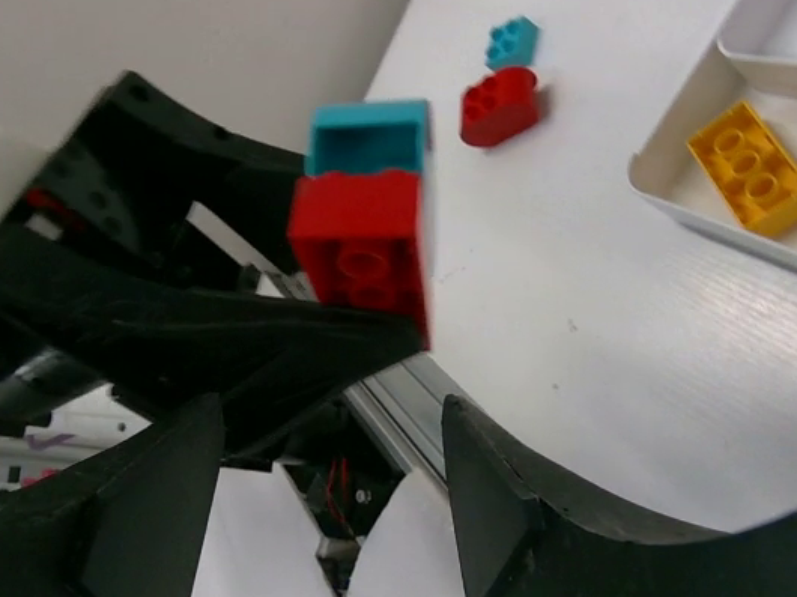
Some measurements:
**Question:** Across the image, toward the tray near (763, 60), which way does the red lego near (498, 112) need to go? Left or right?
**Answer:** right

**Question:** If the robot picked up the red lego near (498, 112), would it need to carry it left or right to reach the teal lego near (361, 139)?
**Answer:** left

**Question:** Is the tray near (763, 60) closer to the camera than the teal lego near (361, 139)? Answer closer if so, farther if not.
**Answer:** farther

**Question:** Seen from the camera, does the red lego near (498, 112) appear closer or farther than the tray near (763, 60)?
**Answer:** farther

